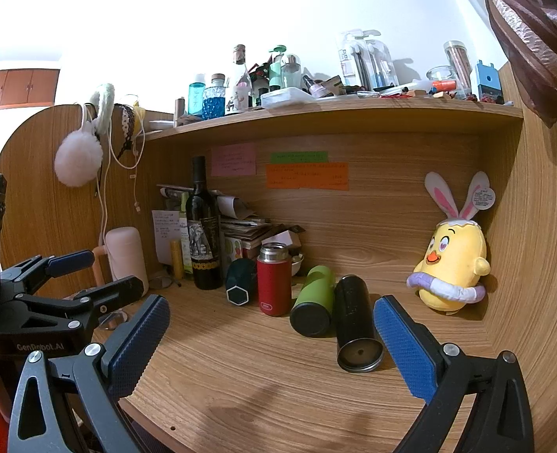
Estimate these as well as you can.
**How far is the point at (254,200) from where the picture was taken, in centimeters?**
Somewhere near 64.5cm.

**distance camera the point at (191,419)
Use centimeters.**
Roughly 19.3cm.

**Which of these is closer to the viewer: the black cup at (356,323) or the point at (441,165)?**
The black cup at (356,323).

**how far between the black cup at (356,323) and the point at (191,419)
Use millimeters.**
Roughly 240mm.

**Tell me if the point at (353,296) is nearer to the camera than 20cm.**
no

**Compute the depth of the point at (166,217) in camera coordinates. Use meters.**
It's about 0.570m away.

